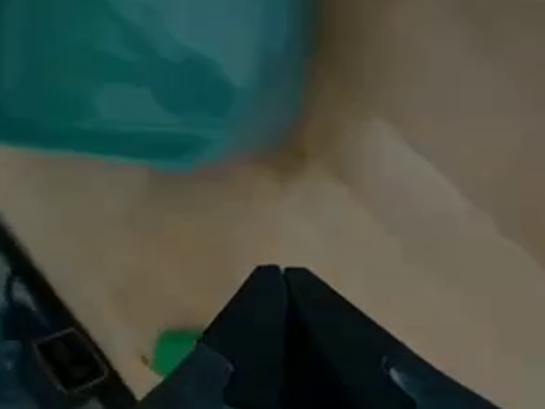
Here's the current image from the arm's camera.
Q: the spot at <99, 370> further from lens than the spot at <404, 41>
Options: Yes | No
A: Yes
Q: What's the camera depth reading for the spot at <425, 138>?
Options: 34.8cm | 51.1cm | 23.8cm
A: 34.8cm
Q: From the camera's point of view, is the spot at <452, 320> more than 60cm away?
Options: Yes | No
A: No
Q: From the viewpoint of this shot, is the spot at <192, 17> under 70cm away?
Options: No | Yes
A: Yes
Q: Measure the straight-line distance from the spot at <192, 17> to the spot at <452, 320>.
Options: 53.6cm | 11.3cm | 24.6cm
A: 24.6cm
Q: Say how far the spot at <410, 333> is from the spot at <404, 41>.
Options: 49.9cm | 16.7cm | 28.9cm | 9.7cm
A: 16.7cm
